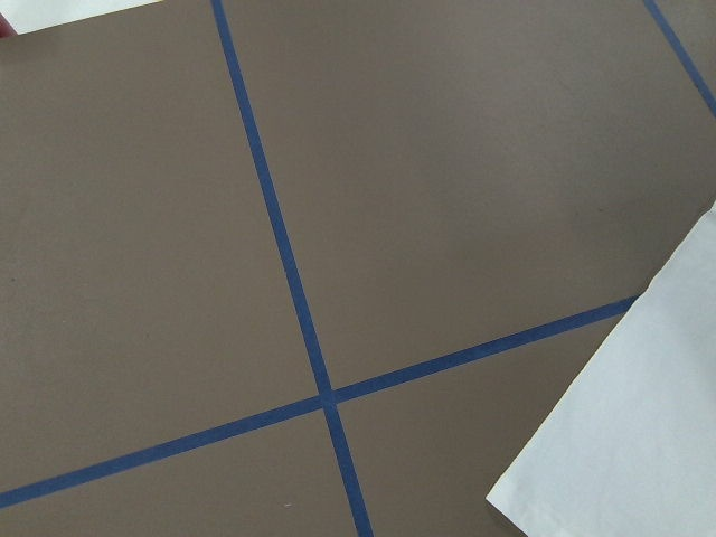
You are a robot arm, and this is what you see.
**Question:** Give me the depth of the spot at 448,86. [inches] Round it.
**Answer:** about 18 in

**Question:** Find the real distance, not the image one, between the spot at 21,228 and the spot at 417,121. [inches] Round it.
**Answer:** about 13 in

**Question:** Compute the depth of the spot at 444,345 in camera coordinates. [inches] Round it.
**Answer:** about 15 in

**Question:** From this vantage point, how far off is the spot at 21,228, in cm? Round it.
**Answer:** about 41 cm

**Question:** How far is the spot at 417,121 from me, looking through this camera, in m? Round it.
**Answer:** about 0.45 m

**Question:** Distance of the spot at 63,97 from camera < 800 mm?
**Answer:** yep

